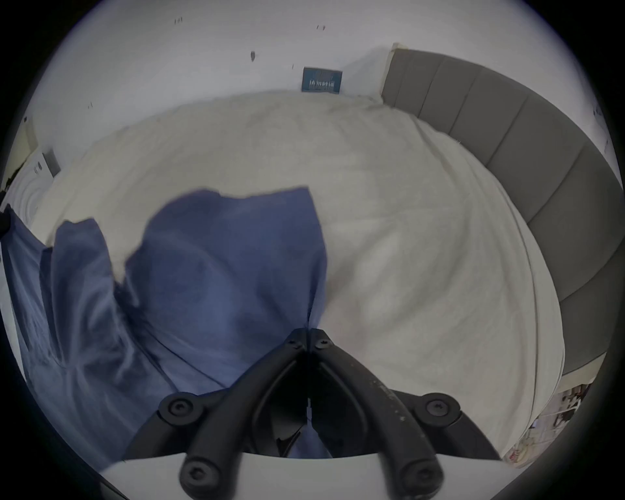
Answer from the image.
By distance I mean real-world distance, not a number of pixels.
A straight line from the spot at x=416, y=322 to the spot at x=436, y=287 would be 4.0 cm long.
A straight line from the spot at x=272, y=403 to the spot at x=279, y=179 would be 19.7 cm long.
A straight line from the spot at x=408, y=222 to the spot at x=336, y=198 would be 8.0 cm long.
Relative to the camera, the spot at x=416, y=322 sits at a depth of 12.5 cm.
Between the spot at x=408, y=222 and the spot at x=272, y=403, the one closer to the camera is the spot at x=272, y=403.
The depth of the spot at x=279, y=179 is 19.4 cm.
Along the camera's viewing axis, the spot at x=436, y=287 is 14.0 cm out.
The distance between the lens and the spot at x=336, y=198 is 18.5 cm.
